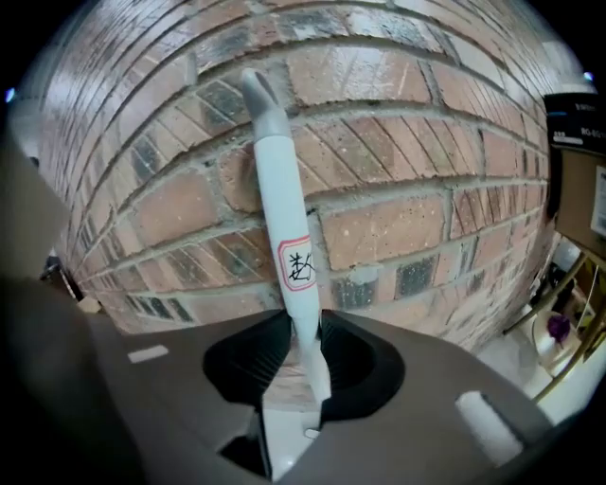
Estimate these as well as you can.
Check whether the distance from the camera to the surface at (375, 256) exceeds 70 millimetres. yes
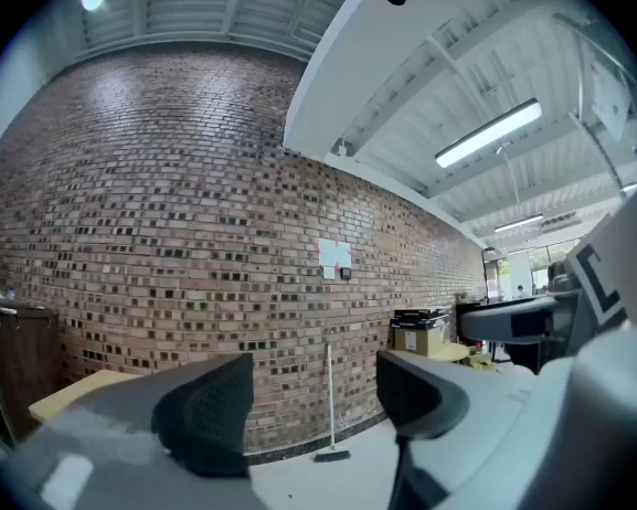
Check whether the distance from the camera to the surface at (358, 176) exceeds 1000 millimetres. yes
